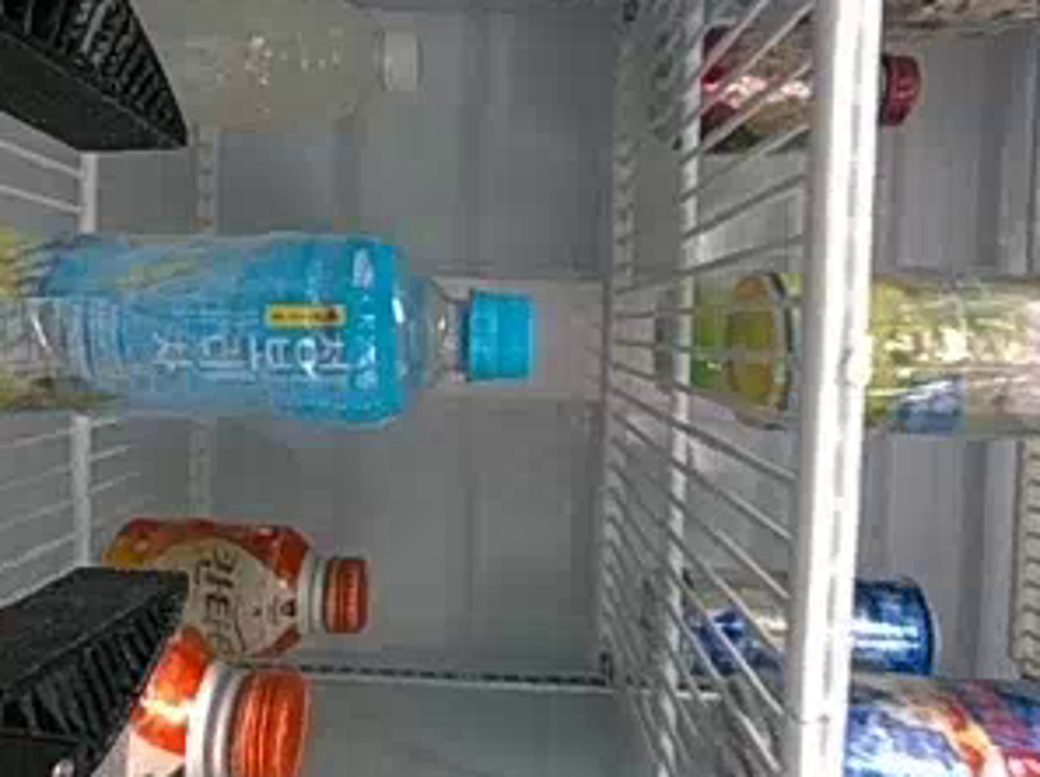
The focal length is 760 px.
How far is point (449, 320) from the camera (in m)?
0.26
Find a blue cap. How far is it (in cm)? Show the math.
Pixel: (498, 313)
Endpoints: (500, 295), (500, 376)
Apparent size = 376 - 295 = 81 px
Physical size ≈ 2.7 cm
Distance = focal length × physical size / apparent size = 760 × 2.7 / 81 = 25.3 cm
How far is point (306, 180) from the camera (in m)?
0.54
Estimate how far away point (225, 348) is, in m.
0.24
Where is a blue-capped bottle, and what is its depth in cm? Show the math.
Pixel: (285, 327)
Endpoints: (212, 413), (214, 238)
Apparent size = √((214 - 212)² + (413 - 238)²) = 175 px
Physical size ≈ 5.8 cm
Distance = focal length × physical size / apparent size = 760 × 5.8 / 175 = 25.2 cm
